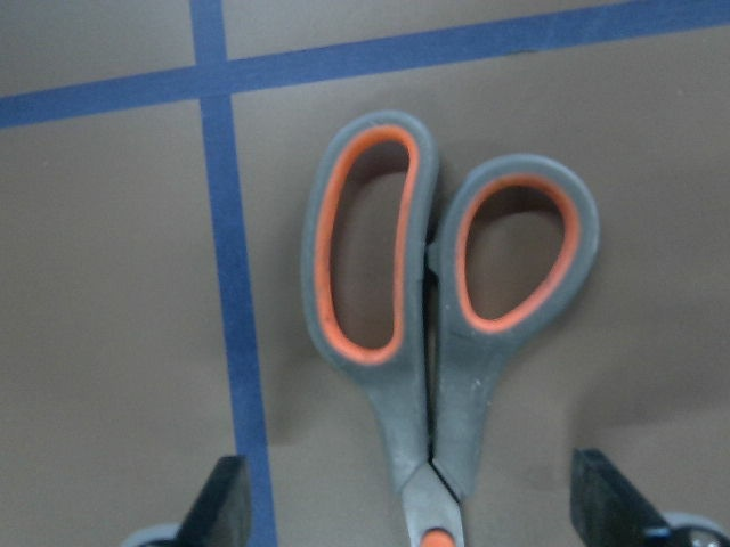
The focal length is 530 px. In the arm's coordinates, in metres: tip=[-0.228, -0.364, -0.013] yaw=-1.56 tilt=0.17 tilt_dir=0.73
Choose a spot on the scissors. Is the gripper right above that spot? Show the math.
Scissors: at (413, 393)
Where the gripper would land: (406, 465)
Gap right in the image ≈ 0.003 m
Gap up in the image ≈ 0.026 m
Image right, in the arm's axes = (cos(yaw), sin(yaw)) = (cos(-1.56), sin(-1.56)) = (0.011, -1.000)
Image up, in the arm's axes = (-sin(yaw), cos(yaw)) = (1.000, 0.011)
Move = gap right × image right + gap up × image up = 0.003 × (0.011, -1.000) + 0.026 × (1.000, 0.011) = (0.026, -0.003) m
New position = tip + move = (-0.228, -0.364) + (0.026, -0.003) = (-0.202, -0.367) m
Distance to move = √(0.026² + (-0.003)²) = 0.026 m
Lined up (within 0.02 m)? 0.026 ≥ 0.02, so no
